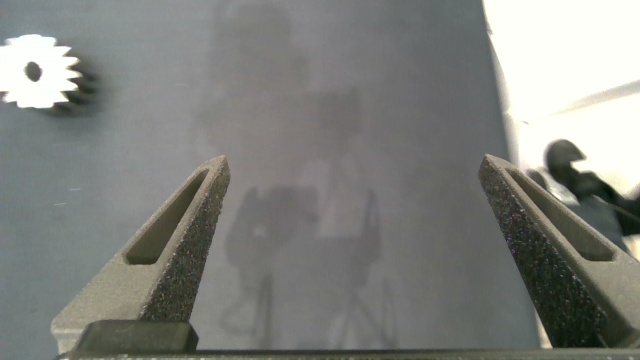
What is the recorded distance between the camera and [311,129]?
284 millimetres

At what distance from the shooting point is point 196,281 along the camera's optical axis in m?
0.10

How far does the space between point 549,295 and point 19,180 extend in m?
0.33

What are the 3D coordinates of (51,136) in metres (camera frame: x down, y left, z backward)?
(-0.034, 0.210, -0.248)

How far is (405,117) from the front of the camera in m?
0.30

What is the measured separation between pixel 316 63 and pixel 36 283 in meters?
0.28

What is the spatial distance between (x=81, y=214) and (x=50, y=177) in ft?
0.12

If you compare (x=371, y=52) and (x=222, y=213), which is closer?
(x=222, y=213)

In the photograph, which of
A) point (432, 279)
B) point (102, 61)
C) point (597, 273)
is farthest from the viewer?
point (432, 279)

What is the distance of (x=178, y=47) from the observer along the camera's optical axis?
26.7 centimetres

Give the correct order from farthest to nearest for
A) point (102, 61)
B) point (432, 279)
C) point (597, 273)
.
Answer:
point (432, 279) > point (102, 61) > point (597, 273)

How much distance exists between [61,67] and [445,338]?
37.6cm

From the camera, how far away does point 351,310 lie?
283mm

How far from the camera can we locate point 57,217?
24.7cm

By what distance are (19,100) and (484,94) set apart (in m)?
0.38

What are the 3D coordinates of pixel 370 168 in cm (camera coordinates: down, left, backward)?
(-1.1, -4.1, -29.2)

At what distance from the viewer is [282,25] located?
28.3 centimetres

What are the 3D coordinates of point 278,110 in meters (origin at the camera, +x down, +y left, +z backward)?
(-0.060, 0.040, -0.279)

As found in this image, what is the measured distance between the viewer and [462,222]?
0.30m

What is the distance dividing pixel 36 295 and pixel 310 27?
0.30 meters

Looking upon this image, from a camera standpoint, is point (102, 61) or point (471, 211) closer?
point (102, 61)

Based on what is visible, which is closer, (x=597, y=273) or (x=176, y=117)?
(x=597, y=273)

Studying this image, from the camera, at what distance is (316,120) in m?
0.28
